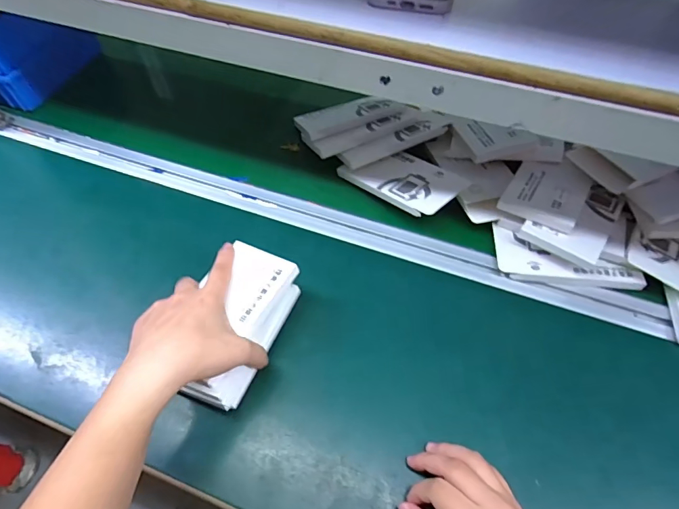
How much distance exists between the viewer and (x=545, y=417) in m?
0.405

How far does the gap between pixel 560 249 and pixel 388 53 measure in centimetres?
27.7

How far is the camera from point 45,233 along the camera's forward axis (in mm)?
519

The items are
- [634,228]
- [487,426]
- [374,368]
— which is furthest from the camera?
[634,228]

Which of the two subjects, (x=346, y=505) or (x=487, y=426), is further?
(x=487, y=426)

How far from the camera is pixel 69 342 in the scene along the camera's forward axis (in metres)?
0.447

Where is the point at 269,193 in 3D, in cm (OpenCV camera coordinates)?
(-9.4, -8.2, 56.9)

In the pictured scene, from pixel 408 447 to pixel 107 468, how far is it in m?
0.250

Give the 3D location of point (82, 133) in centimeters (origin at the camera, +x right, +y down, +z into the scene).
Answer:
(-38.6, -18.3, 62.9)

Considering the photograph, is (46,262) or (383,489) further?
(46,262)

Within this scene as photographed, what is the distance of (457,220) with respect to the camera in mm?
526

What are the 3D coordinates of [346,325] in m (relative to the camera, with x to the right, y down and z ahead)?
(0.008, 0.078, 0.467)

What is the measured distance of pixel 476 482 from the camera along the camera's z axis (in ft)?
1.077

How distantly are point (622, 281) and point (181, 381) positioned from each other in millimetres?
461

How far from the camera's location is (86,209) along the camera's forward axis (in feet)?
1.775

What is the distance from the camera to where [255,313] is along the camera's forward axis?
1.294ft

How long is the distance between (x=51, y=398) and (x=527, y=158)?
59.5 centimetres

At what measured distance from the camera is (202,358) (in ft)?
1.076

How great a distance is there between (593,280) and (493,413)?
0.196m

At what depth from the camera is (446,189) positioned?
50.4cm

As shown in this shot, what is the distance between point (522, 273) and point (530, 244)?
4.0 cm

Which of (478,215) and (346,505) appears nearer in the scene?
(346,505)

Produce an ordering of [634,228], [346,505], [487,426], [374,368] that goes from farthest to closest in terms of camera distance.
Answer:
[634,228] → [374,368] → [487,426] → [346,505]
